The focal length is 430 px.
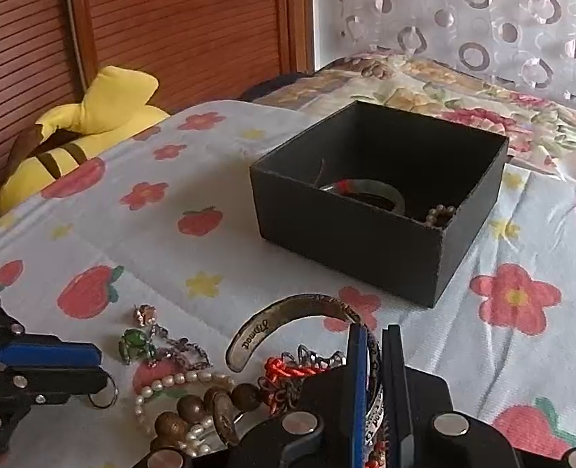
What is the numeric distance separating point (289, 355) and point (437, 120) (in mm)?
197

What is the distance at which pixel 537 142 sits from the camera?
93.3cm

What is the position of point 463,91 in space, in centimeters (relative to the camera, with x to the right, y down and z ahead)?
(52.4, -44.2, 119.4)

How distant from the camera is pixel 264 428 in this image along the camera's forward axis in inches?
3.05

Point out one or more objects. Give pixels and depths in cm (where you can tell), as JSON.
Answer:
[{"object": "yellow plush toy", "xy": [76, 138], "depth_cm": 72.7}, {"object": "dark metal cuff bangle", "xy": [285, 310]}, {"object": "black open box", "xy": [377, 198]}]

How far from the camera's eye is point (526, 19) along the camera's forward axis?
1.56 metres

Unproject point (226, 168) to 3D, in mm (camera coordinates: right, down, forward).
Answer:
(-56, -58, 386)

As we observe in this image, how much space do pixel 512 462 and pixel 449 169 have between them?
0.27m

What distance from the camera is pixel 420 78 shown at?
1244 mm

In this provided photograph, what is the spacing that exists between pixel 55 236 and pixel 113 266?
89 millimetres

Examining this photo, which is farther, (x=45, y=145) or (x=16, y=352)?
(x=45, y=145)

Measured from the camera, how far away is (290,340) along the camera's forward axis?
22.5cm

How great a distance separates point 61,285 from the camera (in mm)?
282

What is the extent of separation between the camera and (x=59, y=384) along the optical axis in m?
0.18

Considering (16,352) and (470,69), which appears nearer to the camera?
(16,352)

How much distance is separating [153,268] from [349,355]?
0.700 feet

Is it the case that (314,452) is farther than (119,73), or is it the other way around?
(119,73)

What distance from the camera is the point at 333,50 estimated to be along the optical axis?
7.426ft
